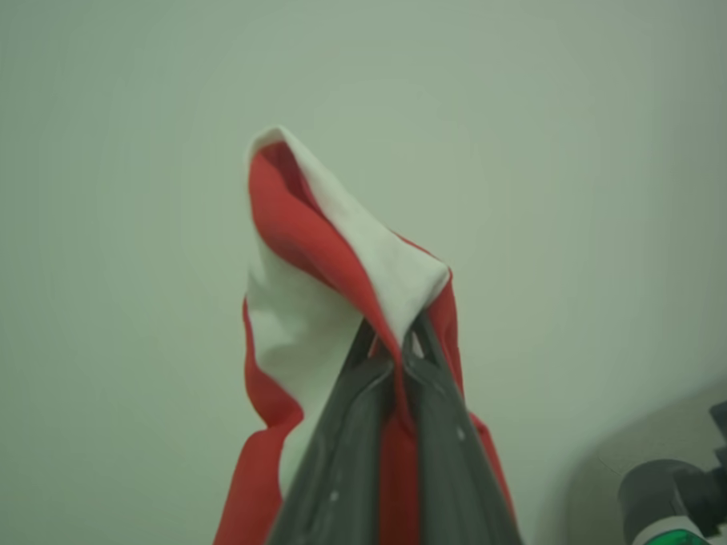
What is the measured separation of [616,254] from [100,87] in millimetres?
780

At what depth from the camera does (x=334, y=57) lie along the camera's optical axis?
512mm

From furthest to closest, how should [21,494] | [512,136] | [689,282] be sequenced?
[689,282]
[512,136]
[21,494]

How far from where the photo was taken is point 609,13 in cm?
62.7

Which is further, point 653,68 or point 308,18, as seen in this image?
point 653,68

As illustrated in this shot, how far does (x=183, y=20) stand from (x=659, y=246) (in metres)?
0.824

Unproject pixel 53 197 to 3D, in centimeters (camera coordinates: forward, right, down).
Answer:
(42.7, -32.7, -8.0)

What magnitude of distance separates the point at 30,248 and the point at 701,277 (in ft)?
3.515

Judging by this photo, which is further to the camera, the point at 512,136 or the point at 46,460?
the point at 512,136

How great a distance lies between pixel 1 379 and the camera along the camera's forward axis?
1.344 ft

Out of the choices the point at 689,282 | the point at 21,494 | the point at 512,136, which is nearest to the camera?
the point at 21,494

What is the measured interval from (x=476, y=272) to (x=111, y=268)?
467 mm

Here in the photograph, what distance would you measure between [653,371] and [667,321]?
10.1cm

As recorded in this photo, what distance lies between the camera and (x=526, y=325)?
0.598m

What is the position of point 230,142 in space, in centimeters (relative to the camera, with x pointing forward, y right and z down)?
(47.8, -15.5, -15.3)

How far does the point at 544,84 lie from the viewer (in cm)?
59.8

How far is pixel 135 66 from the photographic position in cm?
45.0

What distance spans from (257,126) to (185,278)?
0.200 metres

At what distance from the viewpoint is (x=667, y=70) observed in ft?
2.185

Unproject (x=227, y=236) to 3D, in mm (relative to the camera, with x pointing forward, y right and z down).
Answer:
(477, -160, -42)

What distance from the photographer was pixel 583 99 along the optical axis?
62.0 centimetres

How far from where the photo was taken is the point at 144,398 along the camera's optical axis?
0.448m

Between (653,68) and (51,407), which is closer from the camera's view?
(51,407)
